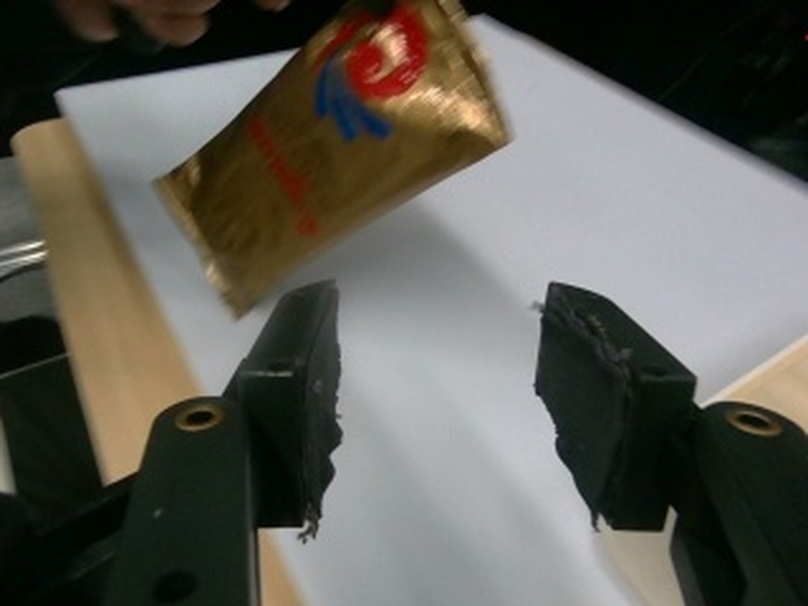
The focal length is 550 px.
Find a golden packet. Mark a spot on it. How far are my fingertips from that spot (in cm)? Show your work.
Where the fingertips would meet: at (428, 334), depth ≈ 11.2 cm
Golden packet: at (372, 117), depth ≈ 24.3 cm
Ahead = object depth - fingertip depth = 24.3 - 11.2 = 13.1 cm
Right of the fingertips ≈ -1.5 cm
Down from the fingertips ≈ -8.9 cm
Distance = √(ahead² + right² + down²) = √(13.1² + (-1.5)² + (-8.9)²) = 15.9 cm
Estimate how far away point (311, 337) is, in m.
0.08
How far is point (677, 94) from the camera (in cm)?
148.9
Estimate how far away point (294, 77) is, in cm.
26.3
